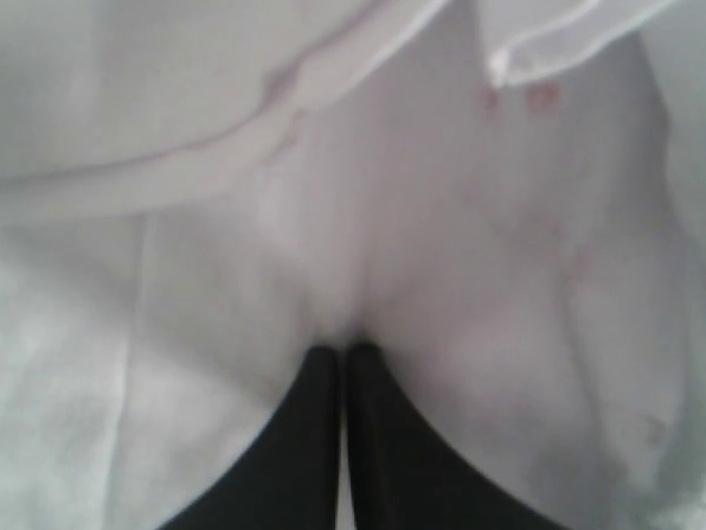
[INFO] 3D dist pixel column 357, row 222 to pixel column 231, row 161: 27 mm
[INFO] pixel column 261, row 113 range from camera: 108 mm
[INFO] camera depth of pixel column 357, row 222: 114 mm
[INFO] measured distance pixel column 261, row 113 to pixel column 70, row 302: 55 mm
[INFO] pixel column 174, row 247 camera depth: 116 mm
